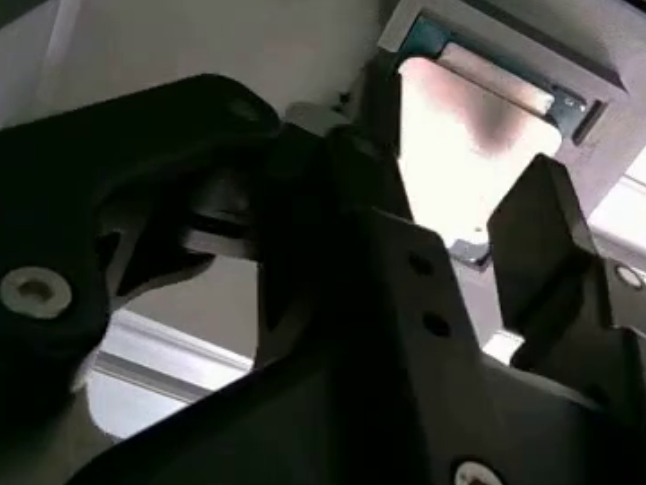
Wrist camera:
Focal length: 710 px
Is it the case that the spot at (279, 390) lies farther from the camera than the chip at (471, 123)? No
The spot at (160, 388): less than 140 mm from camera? No
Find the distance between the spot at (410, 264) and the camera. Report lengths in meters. 0.092 m
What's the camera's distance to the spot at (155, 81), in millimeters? 183 mm
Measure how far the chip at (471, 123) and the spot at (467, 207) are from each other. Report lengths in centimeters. 2.3 cm
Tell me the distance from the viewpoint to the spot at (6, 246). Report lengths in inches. 3.0 in
